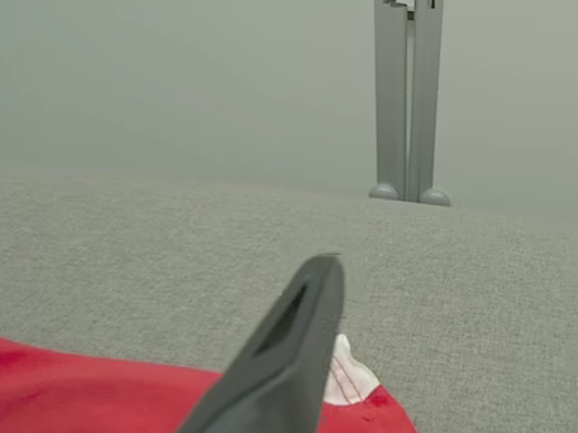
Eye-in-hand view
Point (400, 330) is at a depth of 34 centimetres.
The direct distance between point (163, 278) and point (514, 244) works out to 23 centimetres.
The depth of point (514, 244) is 42 centimetres.
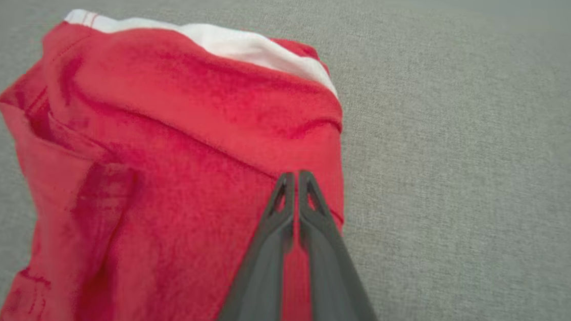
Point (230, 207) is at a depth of 11 centimetres.
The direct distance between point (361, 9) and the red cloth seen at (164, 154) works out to 22 centimetres.
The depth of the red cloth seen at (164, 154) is 12 centimetres.
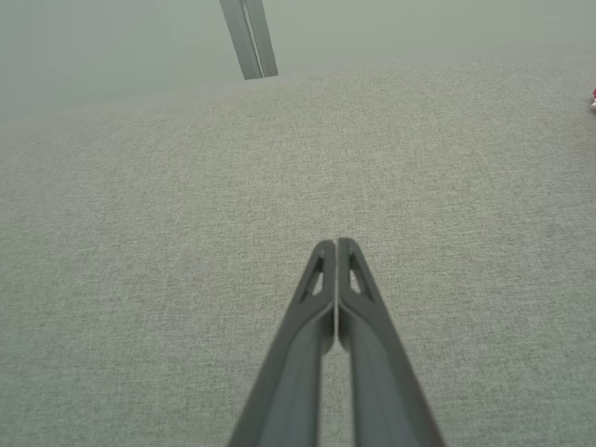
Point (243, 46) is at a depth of 71 centimetres.
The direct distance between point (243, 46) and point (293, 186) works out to 56 centimetres.
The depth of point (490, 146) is 26 centimetres.
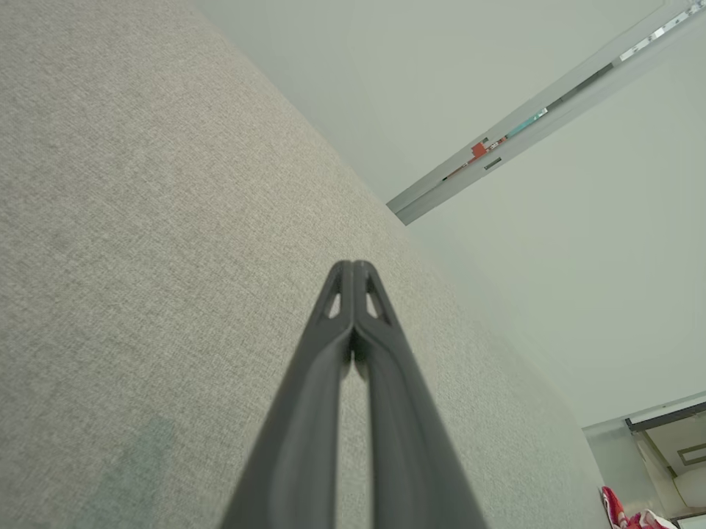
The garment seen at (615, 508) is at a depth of 54 centimetres.
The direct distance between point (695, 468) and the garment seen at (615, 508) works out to 469 centimetres.
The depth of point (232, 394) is 18 centimetres.
